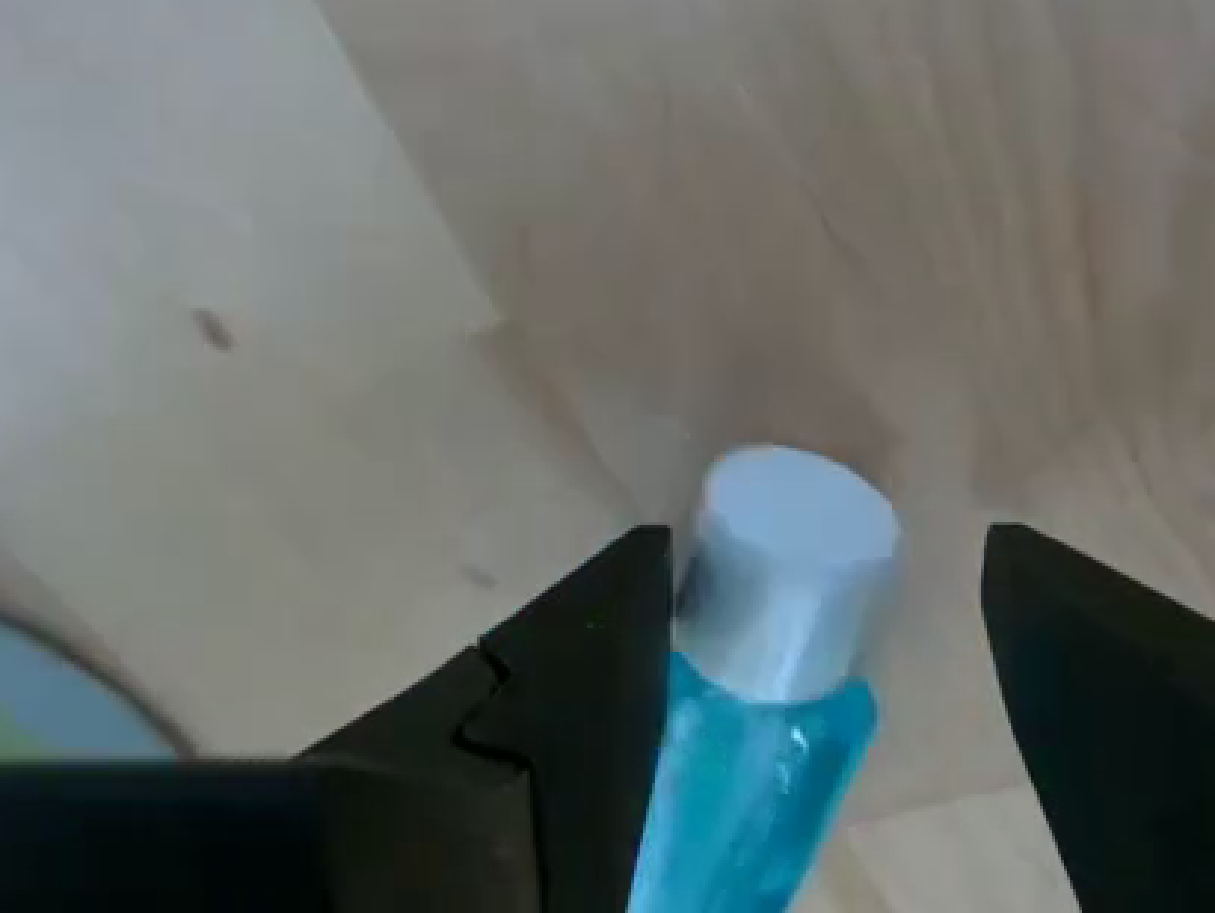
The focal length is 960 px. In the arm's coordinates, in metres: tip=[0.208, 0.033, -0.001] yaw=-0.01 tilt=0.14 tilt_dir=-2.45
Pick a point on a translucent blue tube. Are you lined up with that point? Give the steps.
Translucent blue tube: pixel (763, 695)
Spot straight below the gripper: (823, 542)
Error right in the picture ≈ -0.006 m
Error up in the picture ≈ -0.021 m
Picture right, in the arm's axes = (cos(yaw), sin(yaw)) = (cos(-0.01), sin(-0.01)) = (1.000, -0.010)
Picture up, in the arm's axes = (-sin(yaw), cos(yaw)) = (0.010, 1.000)
Move = error right × picture right + error up × picture up = -0.006 × (1.000, -0.010) + (-0.021) × (0.010, 1.000) = (-0.006, -0.021) m
New position = tip + move = (0.208, 0.033) + (-0.006, -0.021) = (0.202, 0.012) m
Length of the move = √((-0.006)² + (-0.021)²) = 0.022 m
Lined up (within 0.02 m)? 0.022 ≥ 0.02, so no
